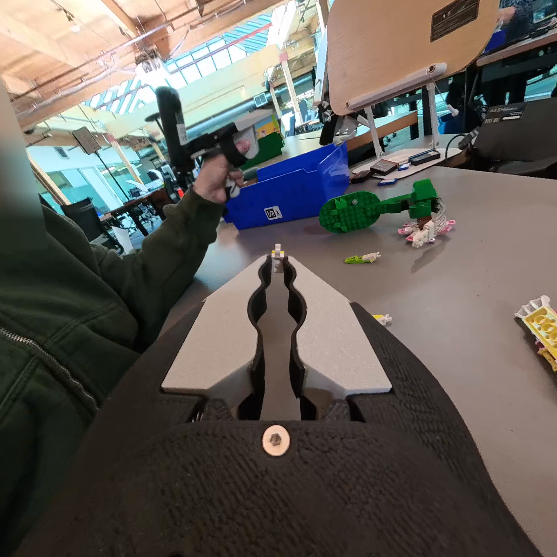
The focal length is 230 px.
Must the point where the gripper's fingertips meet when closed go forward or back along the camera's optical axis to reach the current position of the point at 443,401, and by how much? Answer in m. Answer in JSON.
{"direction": "back", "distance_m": 0.092}

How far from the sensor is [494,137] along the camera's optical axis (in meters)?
0.472

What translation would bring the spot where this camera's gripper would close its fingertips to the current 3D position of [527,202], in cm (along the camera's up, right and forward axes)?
(7.9, 30.5, 13.2)

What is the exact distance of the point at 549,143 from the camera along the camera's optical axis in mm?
387

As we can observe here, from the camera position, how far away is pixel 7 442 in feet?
0.597

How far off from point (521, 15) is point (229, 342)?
289.2cm

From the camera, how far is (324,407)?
72mm

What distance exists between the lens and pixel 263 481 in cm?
4.4

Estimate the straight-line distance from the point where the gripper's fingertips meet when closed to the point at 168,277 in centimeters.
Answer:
31.2

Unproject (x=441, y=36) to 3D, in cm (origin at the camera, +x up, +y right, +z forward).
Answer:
(43.1, 29.0, 41.6)

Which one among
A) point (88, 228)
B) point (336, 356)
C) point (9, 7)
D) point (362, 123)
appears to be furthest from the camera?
point (9, 7)

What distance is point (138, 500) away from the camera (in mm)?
42

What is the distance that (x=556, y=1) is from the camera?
185.5cm

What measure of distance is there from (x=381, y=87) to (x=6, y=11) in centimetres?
570.3

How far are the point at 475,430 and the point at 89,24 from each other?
21.947 ft

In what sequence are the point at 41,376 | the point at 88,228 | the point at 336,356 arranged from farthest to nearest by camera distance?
the point at 88,228
the point at 41,376
the point at 336,356

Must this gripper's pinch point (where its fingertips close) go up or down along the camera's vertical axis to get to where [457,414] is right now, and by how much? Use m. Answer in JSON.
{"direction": "down", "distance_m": 0.048}

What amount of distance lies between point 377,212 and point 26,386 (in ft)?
1.473

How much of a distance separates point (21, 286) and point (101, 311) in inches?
3.22

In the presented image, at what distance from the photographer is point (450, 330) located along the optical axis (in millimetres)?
191

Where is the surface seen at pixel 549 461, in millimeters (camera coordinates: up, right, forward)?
(-91, 135, 117)

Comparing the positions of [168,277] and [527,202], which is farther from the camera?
[168,277]

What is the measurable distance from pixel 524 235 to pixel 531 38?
88.33 inches

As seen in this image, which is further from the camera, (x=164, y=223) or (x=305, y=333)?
(x=164, y=223)

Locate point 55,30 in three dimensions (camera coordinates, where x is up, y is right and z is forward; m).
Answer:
(4.034, -3.615, 3.794)

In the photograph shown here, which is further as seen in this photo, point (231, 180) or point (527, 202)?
point (231, 180)

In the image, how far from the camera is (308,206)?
0.496 meters
